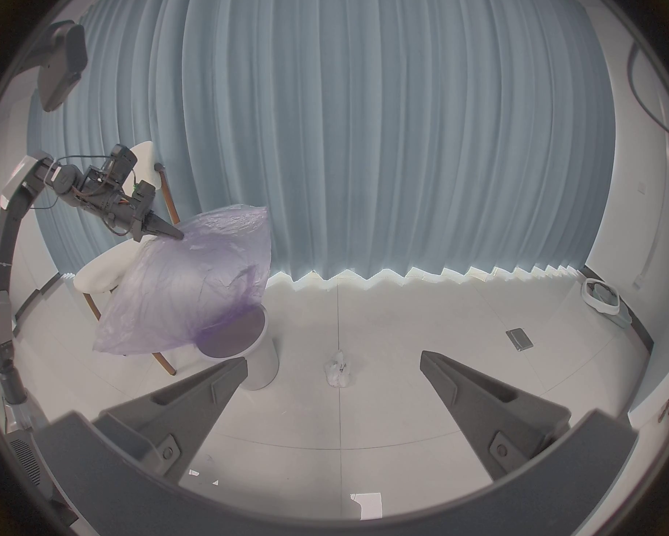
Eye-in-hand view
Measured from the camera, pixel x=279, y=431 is 42.7 centimetres away.
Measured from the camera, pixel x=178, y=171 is 66.5 centimetres away.
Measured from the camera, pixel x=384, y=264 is 98.0 centimetres away.
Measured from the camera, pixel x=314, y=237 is 89.6 centimetres away.
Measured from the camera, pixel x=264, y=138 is 66.6 centimetres away.
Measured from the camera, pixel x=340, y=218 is 85.0 centimetres away.
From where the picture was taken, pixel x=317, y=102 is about 55.4 centimetres away.
